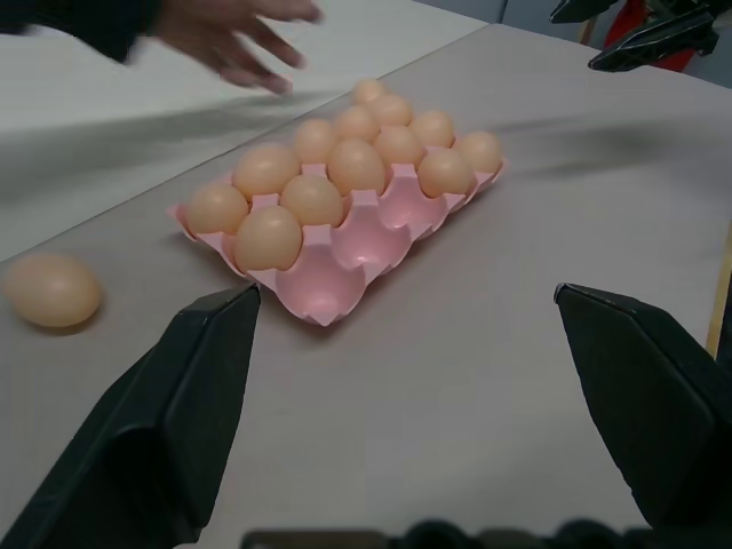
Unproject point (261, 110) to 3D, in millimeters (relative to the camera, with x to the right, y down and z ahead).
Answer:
(-101, -161, 430)

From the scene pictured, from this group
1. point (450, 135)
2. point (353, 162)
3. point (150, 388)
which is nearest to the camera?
point (150, 388)

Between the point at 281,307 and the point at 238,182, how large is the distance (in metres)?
0.086

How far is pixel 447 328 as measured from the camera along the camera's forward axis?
0.265 metres

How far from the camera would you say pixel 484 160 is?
342mm

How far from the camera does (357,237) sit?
0.929ft

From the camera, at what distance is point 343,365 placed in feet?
0.790

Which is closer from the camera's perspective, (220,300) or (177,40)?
(220,300)

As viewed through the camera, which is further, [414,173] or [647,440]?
[414,173]

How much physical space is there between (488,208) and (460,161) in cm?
5.8

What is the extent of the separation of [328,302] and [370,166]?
0.340 ft

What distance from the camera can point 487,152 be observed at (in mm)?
344

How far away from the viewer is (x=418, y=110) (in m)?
0.467

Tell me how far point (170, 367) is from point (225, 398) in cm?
1.7

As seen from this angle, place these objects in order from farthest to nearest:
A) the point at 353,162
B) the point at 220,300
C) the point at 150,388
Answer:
the point at 353,162, the point at 220,300, the point at 150,388

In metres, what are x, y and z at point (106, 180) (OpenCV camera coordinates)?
(-0.195, -0.073, 0.333)

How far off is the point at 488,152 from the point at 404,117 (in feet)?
0.257

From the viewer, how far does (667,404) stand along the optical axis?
66 mm

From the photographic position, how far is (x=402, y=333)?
26.0 centimetres

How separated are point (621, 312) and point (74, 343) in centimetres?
25.2

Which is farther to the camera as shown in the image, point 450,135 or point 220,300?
point 450,135

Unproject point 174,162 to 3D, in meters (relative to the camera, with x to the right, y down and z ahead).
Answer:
(-0.154, -0.092, 0.356)

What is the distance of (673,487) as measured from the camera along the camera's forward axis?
65mm
